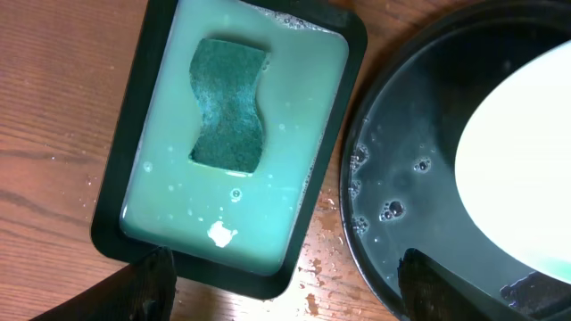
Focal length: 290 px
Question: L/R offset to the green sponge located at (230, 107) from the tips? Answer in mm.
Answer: left: 51

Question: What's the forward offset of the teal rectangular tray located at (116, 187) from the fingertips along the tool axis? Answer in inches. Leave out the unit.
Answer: 6.4

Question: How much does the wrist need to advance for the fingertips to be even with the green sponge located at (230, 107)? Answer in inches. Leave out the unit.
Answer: 7.2

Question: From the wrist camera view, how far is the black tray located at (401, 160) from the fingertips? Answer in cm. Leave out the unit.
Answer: 23.6

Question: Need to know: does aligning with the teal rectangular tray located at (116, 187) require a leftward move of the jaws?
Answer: yes

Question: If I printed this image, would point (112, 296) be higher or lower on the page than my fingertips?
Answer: lower

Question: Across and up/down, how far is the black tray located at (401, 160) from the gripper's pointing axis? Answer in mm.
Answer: right: 117 / down: 59

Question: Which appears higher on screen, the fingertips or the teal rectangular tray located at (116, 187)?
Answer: the teal rectangular tray located at (116, 187)

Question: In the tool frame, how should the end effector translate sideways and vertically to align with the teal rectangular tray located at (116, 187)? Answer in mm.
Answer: left: 163 / down: 71

